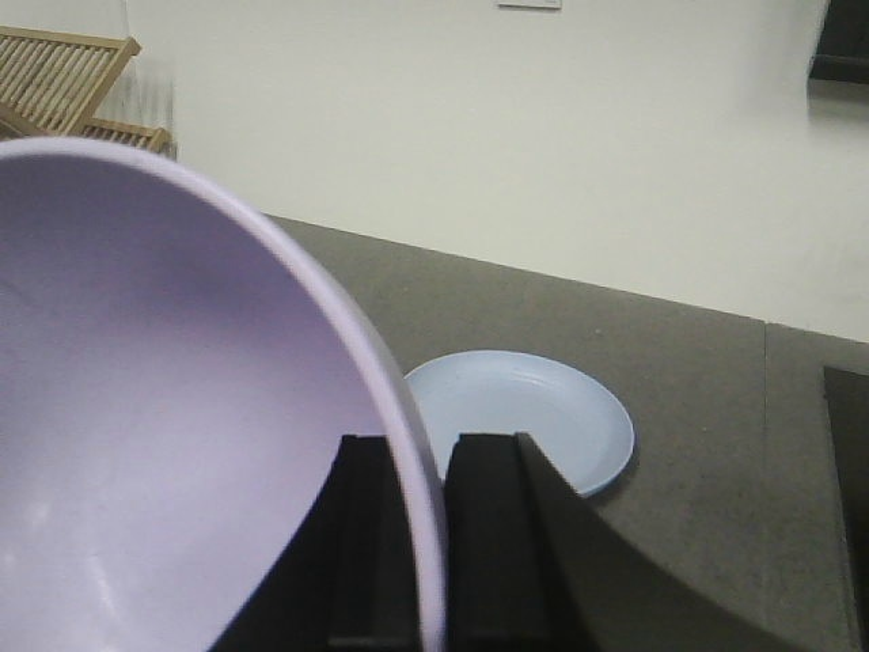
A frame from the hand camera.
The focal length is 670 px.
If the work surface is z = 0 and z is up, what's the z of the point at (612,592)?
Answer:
It's 12.9 inches up.
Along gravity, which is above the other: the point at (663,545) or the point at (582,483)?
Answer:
It's the point at (582,483).
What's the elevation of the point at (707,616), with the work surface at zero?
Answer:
It's 13.0 inches up.
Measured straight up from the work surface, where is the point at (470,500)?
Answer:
It's 12.4 inches up.
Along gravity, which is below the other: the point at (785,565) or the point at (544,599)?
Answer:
It's the point at (785,565).
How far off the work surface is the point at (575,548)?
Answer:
Its height is 12.8 inches.
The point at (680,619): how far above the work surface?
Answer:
It's 13.0 inches up.
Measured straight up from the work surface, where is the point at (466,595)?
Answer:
Its height is 12.5 inches.
